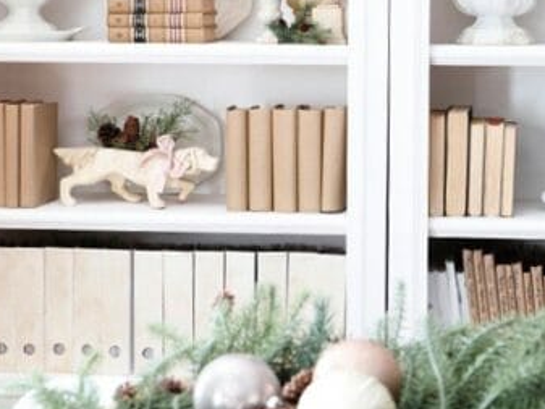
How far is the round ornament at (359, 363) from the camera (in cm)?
112.2
